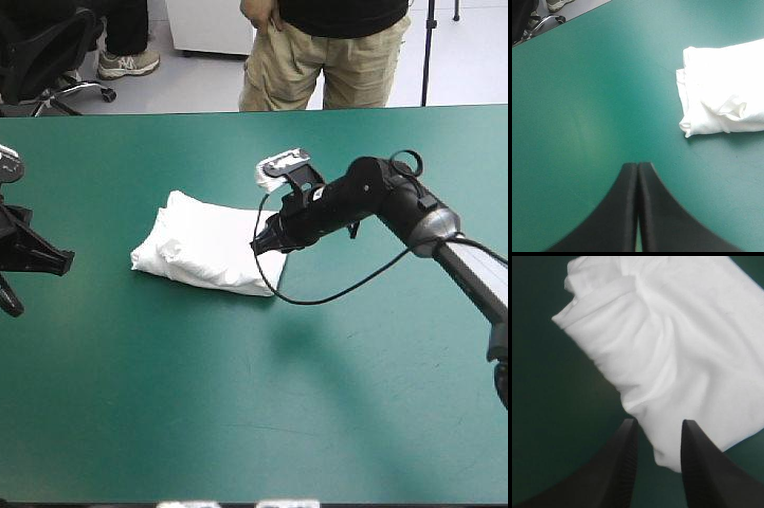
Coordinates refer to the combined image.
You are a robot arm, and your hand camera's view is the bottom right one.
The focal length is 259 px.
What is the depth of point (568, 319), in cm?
30.4
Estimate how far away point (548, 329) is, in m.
0.319
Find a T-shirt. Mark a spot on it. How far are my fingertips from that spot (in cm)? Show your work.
Where the fingertips would meet: pixel (659, 437), depth: about 12.2 cm
T-shirt: pixel (699, 350), depth: about 25.8 cm
Ahead = object depth - fingertip depth = 25.8 - 12.2 = 13.6 cm
Right of the fingertips: about 4.1 cm
Down from the fingertips: about -5.1 cm
Total distance = sqrt(ahead^2 + right^2 + down^2) = sqrt(13.6^2 + 4.1^2 + (-5.1)^2) = 15.1 cm
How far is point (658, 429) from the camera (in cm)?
24.8
